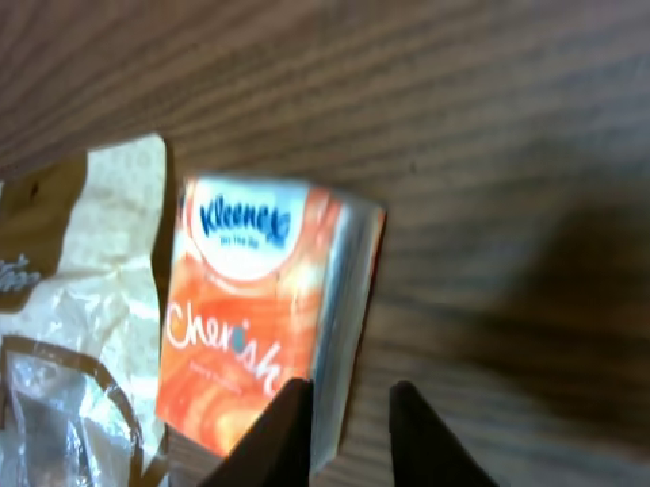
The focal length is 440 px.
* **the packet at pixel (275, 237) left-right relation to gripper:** Left
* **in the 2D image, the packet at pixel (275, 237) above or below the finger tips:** Above
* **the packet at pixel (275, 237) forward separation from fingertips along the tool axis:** 0.9 in
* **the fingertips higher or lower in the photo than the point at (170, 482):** Higher
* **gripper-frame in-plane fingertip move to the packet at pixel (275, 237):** Left by 0.7 in, up by 1.1 in
